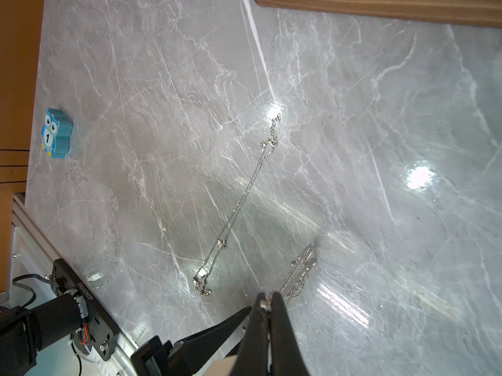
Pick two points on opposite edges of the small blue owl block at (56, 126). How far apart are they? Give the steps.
Physical size ≈ 7.9 cm
Edge pixels: (52, 158), (59, 110)
Apparent size = sqrt((59 - 52)^2 + (158 - 110)^2) = 49 px
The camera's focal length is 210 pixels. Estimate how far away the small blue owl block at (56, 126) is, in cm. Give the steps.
Depth = focal length * physical size / apparent size = 210 * 7.9 / 49 = 33.9 cm
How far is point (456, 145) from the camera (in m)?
0.153
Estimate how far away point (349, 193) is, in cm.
18.5
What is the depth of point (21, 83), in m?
0.409
